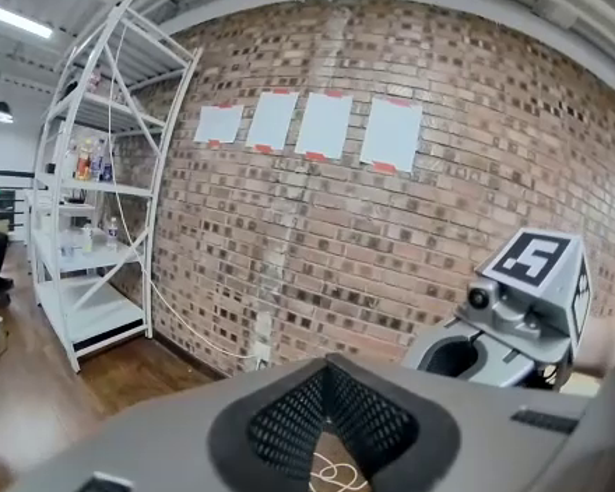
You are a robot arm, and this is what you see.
Say the depth of point column 220, row 270. Answer in centimetres. Return JSON. Answer: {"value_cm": 104}
How much distance separates the camera from point column 404, row 299 (centimetres)? Return JSON. Answer: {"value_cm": 78}
Range to point column 386, row 132 (centimetres)? Return JSON. Answer: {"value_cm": 76}
What is the Euclidean distance between point column 386, row 132 and point column 366, row 150 (centimetres)? Return JSON. Answer: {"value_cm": 11}
What distance separates point column 396, row 348 from point column 220, row 270 (centimetres)? Return JSON. Answer: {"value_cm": 91}
Which is closer: point column 215, row 104, point column 491, row 192? Return JSON. Answer: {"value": "point column 491, row 192"}
